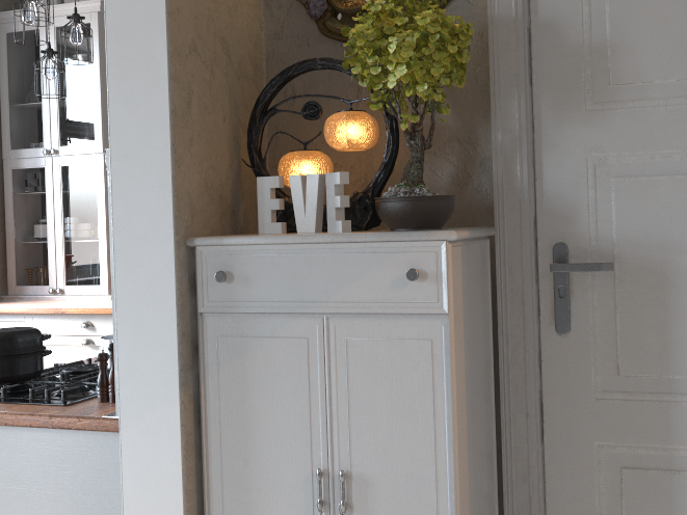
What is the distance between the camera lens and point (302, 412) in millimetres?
2114

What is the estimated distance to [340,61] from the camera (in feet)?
7.51

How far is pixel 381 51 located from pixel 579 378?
3.04ft

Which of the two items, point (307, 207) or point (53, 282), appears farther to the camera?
point (53, 282)

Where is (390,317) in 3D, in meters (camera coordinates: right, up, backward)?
(0.10, -0.13, -2.01)

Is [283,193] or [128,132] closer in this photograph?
[128,132]

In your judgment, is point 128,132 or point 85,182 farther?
point 85,182

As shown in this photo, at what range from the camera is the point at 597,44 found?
7.18 feet

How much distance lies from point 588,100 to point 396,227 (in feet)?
1.88

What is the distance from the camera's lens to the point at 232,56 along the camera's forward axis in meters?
2.41

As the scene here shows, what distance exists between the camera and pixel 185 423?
2196mm

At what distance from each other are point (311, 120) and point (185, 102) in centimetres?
43

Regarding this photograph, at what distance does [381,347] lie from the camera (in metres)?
2.03

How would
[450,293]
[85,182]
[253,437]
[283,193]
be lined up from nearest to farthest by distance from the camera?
[450,293]
[253,437]
[283,193]
[85,182]

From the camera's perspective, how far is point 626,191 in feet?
7.14

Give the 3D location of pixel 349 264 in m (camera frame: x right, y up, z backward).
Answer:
(0.01, -0.01, -2.04)

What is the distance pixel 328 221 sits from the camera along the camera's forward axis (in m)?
2.15

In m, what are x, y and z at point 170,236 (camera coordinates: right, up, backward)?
(-0.40, 0.05, -2.17)

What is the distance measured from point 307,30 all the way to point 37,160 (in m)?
4.08

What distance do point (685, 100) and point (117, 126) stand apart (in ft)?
4.41

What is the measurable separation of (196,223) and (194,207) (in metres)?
0.04

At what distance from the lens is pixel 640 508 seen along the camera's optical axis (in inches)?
86.9

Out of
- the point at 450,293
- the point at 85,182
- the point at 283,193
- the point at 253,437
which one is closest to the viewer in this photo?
the point at 450,293
